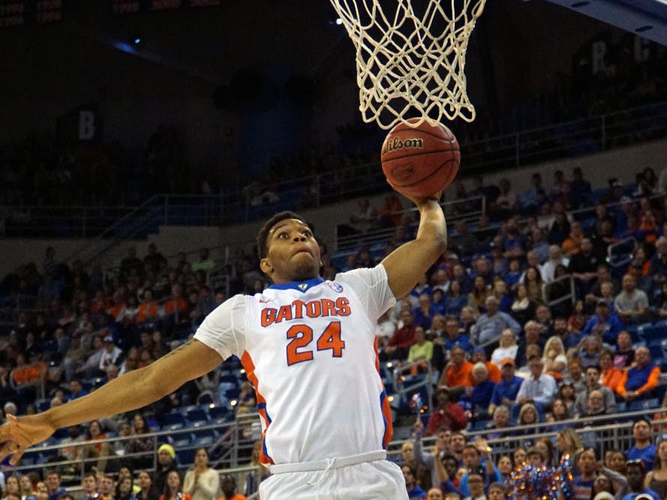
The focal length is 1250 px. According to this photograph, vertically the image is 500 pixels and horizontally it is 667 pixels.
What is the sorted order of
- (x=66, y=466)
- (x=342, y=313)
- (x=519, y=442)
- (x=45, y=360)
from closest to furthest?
(x=342, y=313) < (x=519, y=442) < (x=66, y=466) < (x=45, y=360)

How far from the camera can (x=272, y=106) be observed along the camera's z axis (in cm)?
2494

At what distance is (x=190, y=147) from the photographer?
2587cm

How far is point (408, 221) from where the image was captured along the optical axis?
62.3 feet

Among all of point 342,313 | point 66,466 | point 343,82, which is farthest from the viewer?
point 343,82

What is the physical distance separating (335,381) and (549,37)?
1837 centimetres

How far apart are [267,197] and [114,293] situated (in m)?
3.46

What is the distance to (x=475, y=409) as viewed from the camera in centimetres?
1261

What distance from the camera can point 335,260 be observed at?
64.2 ft

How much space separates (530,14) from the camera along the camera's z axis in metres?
22.3

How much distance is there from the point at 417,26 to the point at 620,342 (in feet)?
20.1

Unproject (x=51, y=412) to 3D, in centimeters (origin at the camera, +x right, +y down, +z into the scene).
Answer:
(-101, 58, 449)

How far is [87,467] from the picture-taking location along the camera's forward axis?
14661mm

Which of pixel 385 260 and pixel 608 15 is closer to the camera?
pixel 385 260

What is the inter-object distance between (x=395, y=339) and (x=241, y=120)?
11620mm

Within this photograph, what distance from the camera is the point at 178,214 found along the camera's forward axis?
78.8 feet

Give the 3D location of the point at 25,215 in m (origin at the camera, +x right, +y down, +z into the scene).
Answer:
(-5.89, -0.66, 23.98)

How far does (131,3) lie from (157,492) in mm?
11997

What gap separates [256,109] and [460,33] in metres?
18.4

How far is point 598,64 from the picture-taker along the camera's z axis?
20.3m

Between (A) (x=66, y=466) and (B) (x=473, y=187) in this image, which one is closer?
(A) (x=66, y=466)

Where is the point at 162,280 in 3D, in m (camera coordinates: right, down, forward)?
(-2.85, 0.51, 20.90)
